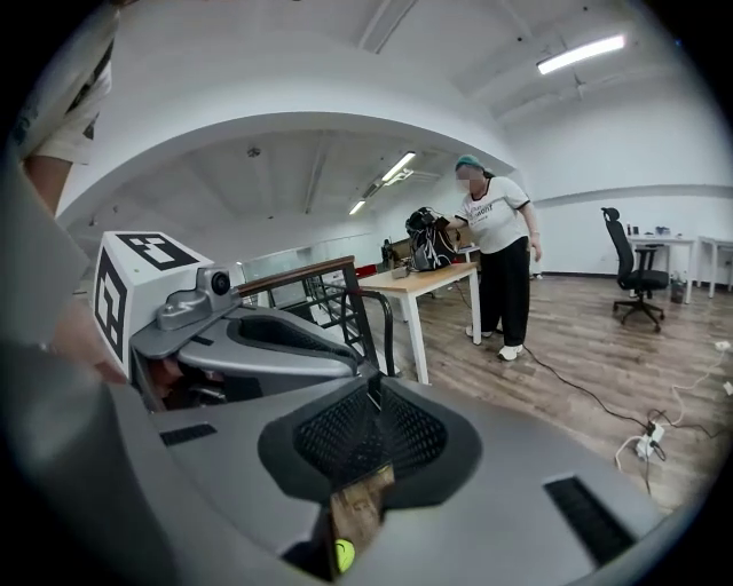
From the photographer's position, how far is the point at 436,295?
337.7 centimetres

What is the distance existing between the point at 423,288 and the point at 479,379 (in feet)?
2.672

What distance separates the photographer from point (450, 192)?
13.495ft

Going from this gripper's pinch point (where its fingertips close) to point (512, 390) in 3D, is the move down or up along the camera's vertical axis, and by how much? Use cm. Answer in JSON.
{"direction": "down", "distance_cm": 60.2}

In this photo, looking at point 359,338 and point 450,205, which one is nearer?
point 359,338

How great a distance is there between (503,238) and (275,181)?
207.92 inches

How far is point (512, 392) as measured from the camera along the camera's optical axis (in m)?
0.837

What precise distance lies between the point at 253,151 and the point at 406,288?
291.4 centimetres

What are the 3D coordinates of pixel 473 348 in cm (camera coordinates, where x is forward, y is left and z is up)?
(143.6, -98.8, -53.5)

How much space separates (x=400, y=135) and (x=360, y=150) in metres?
2.541

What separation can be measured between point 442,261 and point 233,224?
282.15 inches

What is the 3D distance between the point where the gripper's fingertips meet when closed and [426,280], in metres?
1.117

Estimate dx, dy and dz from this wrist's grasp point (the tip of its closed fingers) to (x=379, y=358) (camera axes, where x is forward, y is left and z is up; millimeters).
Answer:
(1457, -112, -581)

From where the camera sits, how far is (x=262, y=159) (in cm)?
289.4

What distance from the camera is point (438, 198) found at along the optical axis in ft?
14.846

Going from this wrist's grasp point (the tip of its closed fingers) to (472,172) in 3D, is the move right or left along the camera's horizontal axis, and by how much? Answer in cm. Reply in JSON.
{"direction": "right", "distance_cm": 73.3}

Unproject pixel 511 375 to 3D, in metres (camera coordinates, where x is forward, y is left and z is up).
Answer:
(0.967, -1.038, -0.613)

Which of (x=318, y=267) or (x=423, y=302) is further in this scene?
(x=423, y=302)

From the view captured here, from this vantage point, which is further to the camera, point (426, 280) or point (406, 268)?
point (406, 268)

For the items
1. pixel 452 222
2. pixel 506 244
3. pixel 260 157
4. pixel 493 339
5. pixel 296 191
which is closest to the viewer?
pixel 506 244

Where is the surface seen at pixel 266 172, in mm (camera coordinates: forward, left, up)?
(3387, 2527, 2961)

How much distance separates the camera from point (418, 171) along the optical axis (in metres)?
3.796

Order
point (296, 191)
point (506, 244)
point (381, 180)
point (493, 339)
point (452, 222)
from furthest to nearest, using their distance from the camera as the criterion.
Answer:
point (296, 191), point (381, 180), point (493, 339), point (452, 222), point (506, 244)

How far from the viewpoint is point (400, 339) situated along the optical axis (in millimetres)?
2041

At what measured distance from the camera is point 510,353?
1135 millimetres

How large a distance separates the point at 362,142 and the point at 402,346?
4.014m

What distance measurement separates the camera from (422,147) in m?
3.293
